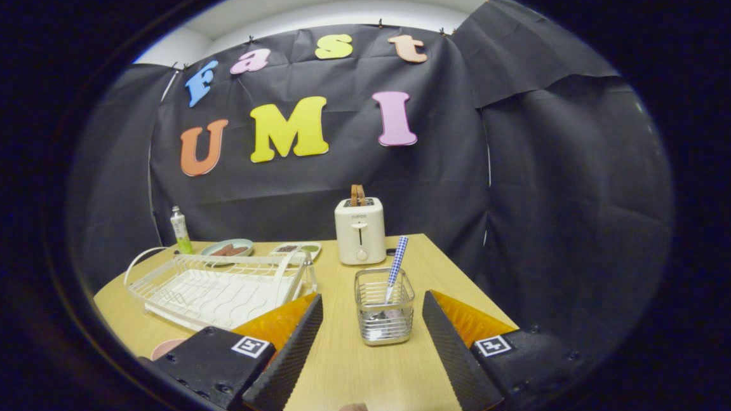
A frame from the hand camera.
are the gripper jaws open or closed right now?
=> The gripper jaws are open, with a gap between them.
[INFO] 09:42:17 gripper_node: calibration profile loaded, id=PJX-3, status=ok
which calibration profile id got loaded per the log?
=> PJX-3
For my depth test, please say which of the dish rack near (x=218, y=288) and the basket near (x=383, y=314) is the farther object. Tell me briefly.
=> The dish rack is the more distant one.
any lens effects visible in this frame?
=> Strong fisheye distortion with dark, vignetted edges.
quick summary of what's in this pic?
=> A gripper's view of a wooden table with a wire basket, a white dish rack, a cream toaster, plates and a bottle, in front of a black backdrop with colourful letters.
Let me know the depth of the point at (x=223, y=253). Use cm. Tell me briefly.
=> Roughly 57.7 centimetres from the viewpoint.
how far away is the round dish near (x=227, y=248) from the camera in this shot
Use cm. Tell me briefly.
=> It's roughly 61.7 centimetres from the lens.
